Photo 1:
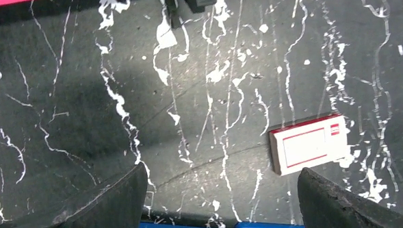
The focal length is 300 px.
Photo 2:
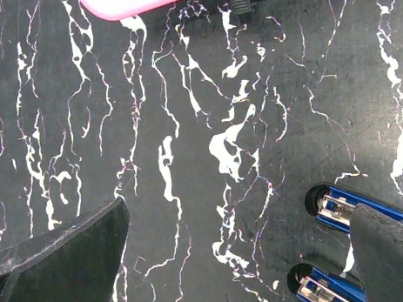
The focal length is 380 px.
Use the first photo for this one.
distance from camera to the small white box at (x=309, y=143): 25.0 cm
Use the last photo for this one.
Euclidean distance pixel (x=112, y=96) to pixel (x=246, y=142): 12.9 cm
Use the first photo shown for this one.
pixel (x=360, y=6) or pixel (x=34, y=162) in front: pixel (x=34, y=162)
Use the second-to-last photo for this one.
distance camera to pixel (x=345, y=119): 26.8 cm
